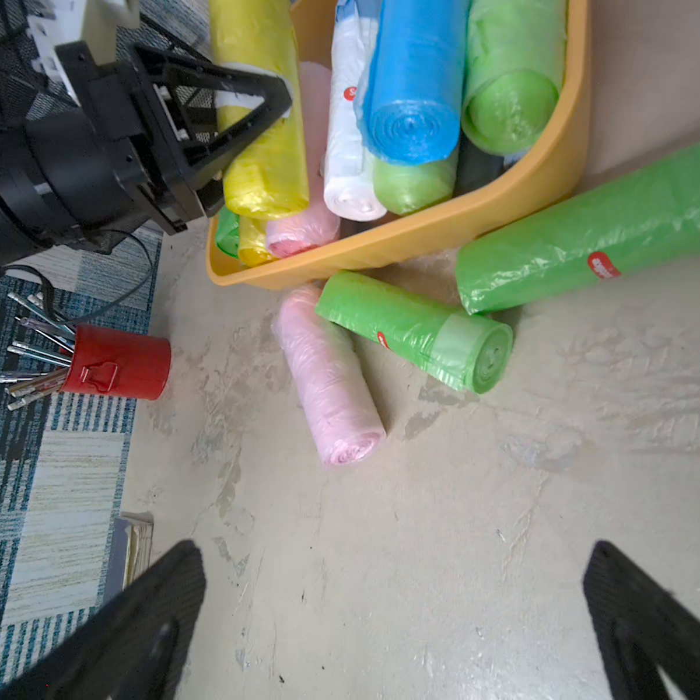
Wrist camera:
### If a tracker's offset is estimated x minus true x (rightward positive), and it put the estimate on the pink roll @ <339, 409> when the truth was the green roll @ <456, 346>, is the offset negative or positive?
Negative

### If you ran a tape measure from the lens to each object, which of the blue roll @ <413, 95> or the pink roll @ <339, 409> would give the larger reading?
The pink roll

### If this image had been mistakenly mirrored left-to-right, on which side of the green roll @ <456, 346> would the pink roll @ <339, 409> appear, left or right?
Right

